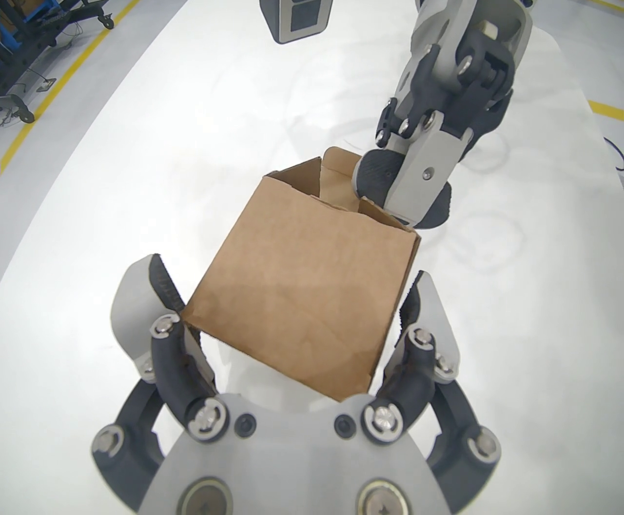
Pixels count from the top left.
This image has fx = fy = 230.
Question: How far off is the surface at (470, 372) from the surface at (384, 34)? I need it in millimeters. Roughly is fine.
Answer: ~407 mm

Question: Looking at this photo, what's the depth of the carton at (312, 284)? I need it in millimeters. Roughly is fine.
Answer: That's 98 mm.

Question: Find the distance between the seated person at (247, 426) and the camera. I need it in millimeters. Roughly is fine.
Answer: I can't find the seated person in this picture.

